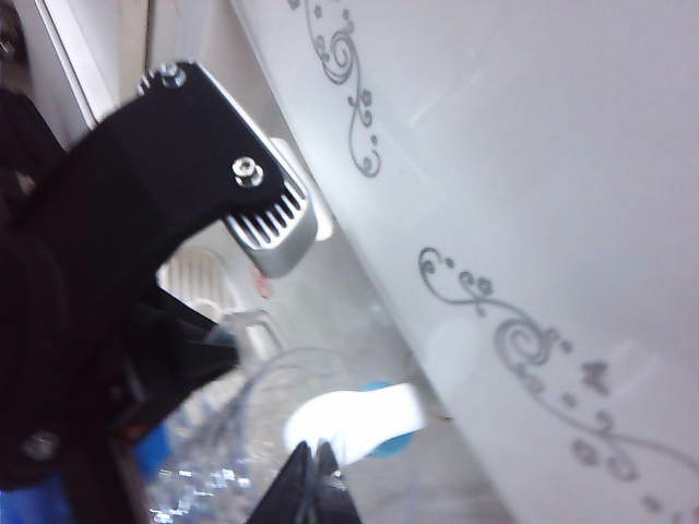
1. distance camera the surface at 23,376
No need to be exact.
approx. 12 centimeters
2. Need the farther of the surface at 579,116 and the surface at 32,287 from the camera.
the surface at 32,287
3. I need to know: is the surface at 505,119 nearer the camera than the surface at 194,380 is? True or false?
true
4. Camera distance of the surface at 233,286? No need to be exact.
approx. 37 centimeters
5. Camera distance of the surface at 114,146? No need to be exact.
approx. 13 centimeters
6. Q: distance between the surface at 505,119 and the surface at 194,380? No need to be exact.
approx. 14 centimeters
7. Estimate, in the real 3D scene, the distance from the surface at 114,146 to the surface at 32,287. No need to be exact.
approx. 4 centimeters
